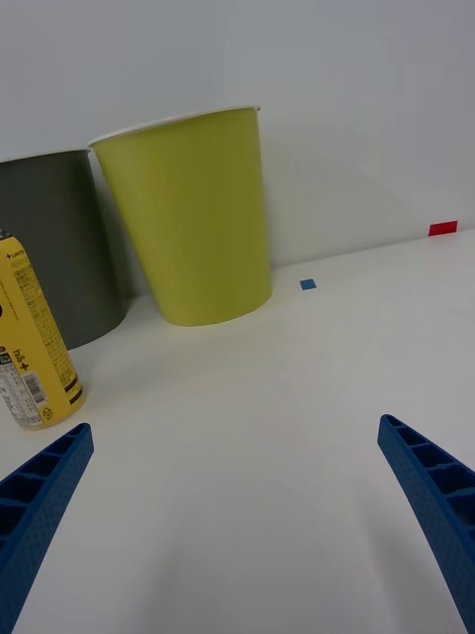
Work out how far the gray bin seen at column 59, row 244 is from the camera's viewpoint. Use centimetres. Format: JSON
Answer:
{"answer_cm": 45.2}
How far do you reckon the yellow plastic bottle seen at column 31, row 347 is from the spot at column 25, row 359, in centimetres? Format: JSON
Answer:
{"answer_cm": 1.1}
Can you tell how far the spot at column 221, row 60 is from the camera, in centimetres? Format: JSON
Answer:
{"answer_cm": 51.5}
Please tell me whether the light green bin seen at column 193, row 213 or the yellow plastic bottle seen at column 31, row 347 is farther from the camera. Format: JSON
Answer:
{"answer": "light green bin"}
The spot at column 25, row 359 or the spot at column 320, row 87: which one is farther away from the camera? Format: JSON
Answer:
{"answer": "spot at column 320, row 87"}
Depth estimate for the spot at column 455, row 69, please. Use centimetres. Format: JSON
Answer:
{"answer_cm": 53.4}
